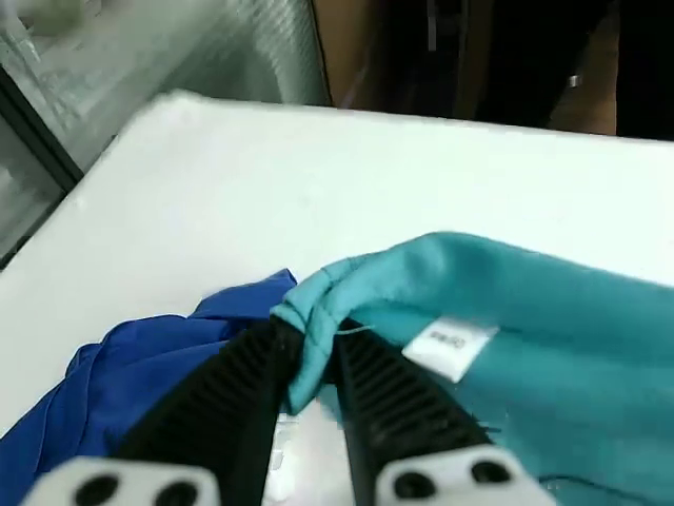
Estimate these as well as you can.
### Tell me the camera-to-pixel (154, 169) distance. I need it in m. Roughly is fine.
Around 0.58m

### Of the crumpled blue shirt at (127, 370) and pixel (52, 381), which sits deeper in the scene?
Pixel (52, 381)

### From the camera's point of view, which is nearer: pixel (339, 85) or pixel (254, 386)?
Pixel (254, 386)

